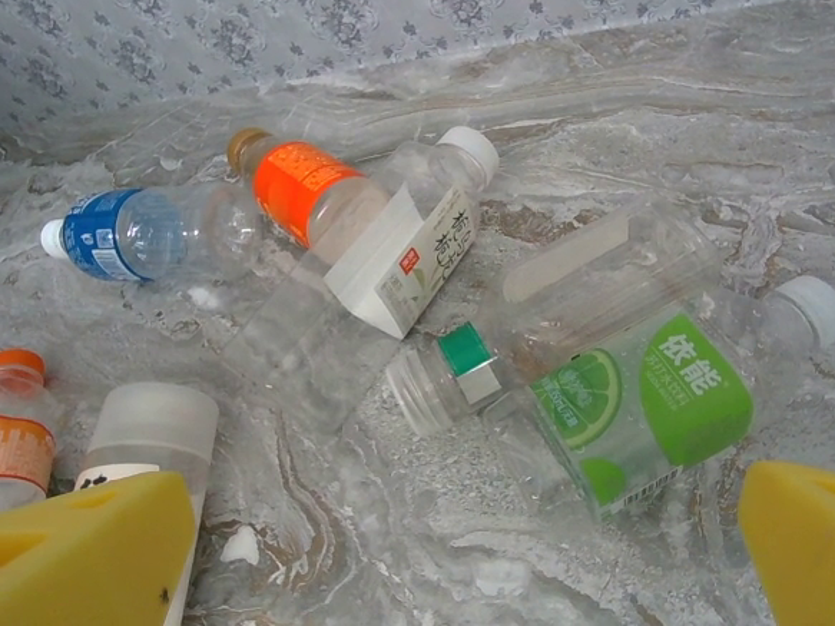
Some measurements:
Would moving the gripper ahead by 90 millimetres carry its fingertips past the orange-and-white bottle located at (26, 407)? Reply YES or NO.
NO
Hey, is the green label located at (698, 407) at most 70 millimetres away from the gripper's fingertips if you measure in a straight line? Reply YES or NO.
NO
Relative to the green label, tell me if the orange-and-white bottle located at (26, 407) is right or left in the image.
Left
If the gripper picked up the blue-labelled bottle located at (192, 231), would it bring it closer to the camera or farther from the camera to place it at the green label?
Closer
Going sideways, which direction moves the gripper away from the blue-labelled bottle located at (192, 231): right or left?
Right
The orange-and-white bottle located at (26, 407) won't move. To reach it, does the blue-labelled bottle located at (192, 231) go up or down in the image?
Down
